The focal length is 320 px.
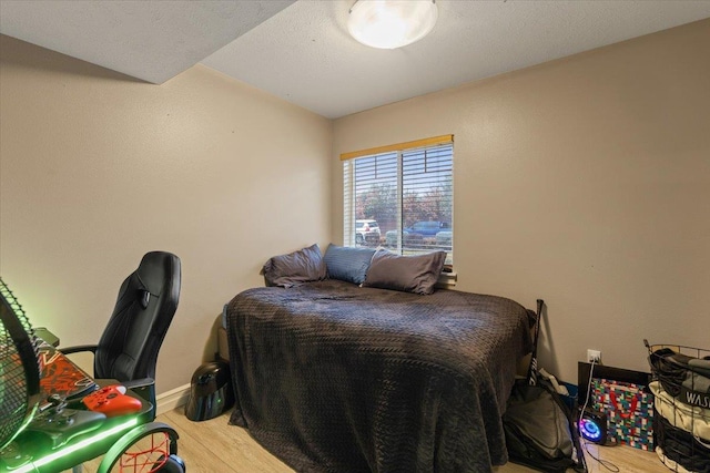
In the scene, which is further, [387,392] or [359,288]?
[359,288]

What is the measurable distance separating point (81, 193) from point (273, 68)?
1507 mm

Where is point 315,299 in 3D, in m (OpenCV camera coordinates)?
(-0.29, 0.46, 2.30)

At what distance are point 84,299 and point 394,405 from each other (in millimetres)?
1875

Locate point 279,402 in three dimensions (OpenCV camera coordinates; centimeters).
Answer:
(-46, 101, 192)

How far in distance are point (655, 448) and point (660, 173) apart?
161 centimetres

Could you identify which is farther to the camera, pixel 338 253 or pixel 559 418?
pixel 338 253

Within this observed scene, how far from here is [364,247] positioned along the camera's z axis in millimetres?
3379

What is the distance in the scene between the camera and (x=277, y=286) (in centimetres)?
271

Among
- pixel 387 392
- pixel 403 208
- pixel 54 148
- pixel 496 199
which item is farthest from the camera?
pixel 403 208

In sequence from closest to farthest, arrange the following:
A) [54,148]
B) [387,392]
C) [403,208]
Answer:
[387,392] < [54,148] < [403,208]

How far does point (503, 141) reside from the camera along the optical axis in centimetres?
249

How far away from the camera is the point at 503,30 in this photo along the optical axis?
192 cm

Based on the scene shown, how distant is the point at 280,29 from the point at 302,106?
126cm

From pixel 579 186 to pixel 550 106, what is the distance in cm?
62

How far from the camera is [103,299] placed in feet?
6.39

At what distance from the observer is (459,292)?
2566 millimetres

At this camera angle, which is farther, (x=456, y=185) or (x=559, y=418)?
(x=456, y=185)

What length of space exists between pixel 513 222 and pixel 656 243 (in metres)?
0.82

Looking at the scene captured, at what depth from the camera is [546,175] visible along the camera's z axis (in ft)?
7.59

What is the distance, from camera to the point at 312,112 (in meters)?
3.30

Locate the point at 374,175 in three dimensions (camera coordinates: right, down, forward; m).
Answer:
(0.20, -0.64, 3.33)

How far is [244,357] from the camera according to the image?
2.10m
